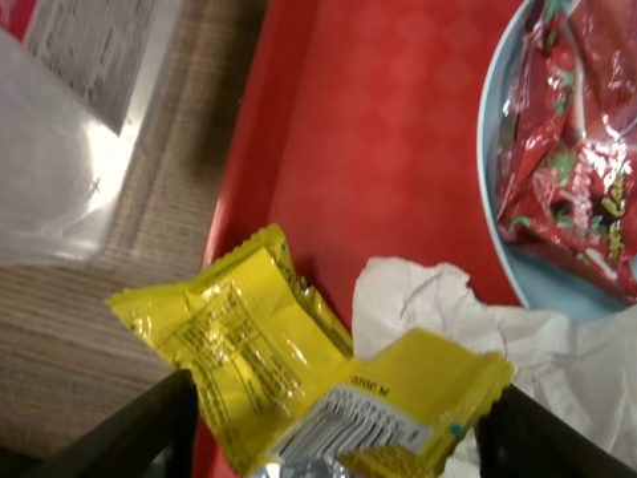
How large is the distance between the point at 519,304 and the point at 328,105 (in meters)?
0.099

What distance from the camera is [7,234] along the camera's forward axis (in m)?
0.112

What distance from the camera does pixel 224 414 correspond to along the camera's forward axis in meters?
0.116

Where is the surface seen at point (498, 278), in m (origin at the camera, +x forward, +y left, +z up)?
(0.147, -0.063, -0.014)

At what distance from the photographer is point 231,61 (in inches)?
6.63

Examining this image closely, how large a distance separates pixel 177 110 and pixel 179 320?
0.084 m

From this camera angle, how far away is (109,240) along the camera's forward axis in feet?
0.521

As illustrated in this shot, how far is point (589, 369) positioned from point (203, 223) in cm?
12.9

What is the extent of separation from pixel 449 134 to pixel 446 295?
0.209 feet

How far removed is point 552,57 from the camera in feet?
0.449

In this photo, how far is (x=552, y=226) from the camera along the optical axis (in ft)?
0.405

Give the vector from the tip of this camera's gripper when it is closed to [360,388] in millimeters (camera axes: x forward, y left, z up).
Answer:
(-3, -5, 2)

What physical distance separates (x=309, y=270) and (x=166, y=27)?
0.100 metres

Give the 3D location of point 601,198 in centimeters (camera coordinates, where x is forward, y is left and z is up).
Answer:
(13.6, -9.3, 1.3)

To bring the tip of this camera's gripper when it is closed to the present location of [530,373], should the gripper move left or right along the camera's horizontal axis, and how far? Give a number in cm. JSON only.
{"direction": "right", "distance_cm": 5.2}

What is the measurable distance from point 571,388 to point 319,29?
0.486 feet

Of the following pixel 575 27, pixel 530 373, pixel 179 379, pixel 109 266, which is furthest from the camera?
pixel 109 266

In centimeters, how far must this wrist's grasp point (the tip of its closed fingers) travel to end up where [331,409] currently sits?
0.6

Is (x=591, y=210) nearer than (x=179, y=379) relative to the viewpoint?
No

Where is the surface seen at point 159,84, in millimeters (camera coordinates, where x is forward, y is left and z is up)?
(168, 61, 59)

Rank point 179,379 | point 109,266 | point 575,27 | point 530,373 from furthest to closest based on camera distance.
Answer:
point 109,266 > point 575,27 > point 530,373 > point 179,379

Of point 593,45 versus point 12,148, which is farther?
point 593,45

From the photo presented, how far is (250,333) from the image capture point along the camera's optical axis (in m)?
0.125

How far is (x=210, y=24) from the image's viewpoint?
172mm

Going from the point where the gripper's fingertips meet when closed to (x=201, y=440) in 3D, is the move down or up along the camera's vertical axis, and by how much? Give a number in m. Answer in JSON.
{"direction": "down", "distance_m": 0.030}

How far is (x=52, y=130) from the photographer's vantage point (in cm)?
10.8

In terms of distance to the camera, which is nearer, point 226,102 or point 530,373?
point 530,373
